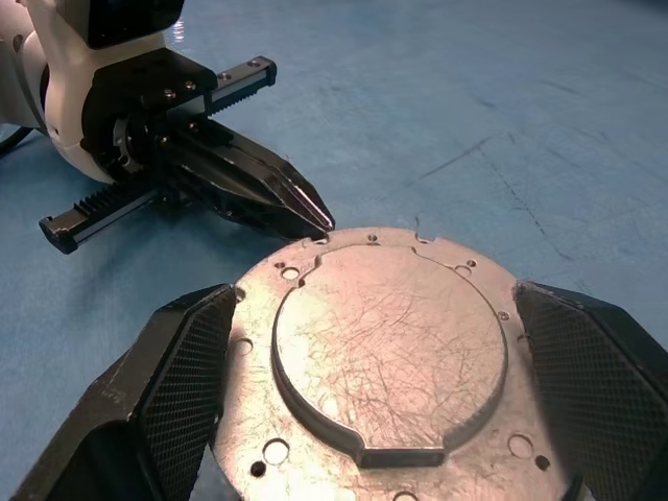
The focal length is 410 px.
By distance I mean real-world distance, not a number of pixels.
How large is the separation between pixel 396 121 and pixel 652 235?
5.90 inches

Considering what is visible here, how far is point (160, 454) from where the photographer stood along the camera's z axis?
63 millimetres

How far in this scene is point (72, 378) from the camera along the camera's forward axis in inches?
5.65

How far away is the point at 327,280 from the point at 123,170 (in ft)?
0.39

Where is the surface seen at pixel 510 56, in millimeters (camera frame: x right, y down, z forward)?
(150, -162, 336)

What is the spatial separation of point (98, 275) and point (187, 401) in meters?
0.13

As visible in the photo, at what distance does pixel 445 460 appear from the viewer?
78 millimetres

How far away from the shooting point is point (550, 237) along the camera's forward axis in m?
0.19

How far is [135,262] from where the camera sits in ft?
0.59

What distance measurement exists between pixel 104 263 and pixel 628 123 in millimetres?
312

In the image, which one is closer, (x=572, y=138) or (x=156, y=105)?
(x=156, y=105)

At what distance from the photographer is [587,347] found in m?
0.07

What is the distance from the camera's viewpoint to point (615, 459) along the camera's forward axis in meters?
0.07

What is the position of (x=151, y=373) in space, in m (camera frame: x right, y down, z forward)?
(-0.028, 0.019, 0.065)

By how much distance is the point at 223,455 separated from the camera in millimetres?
81

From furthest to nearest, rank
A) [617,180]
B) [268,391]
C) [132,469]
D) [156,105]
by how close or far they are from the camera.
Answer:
[617,180] → [156,105] → [268,391] → [132,469]

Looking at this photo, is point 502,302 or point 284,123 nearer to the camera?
point 502,302

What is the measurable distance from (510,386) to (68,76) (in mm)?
175

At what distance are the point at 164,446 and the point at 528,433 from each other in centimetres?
6.9

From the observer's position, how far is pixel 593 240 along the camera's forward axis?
0.613ft

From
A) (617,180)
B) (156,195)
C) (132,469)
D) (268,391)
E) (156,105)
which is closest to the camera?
(132,469)

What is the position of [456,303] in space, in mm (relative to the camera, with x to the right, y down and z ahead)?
(31, 12, 99)

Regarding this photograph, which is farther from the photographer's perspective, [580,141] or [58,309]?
[580,141]
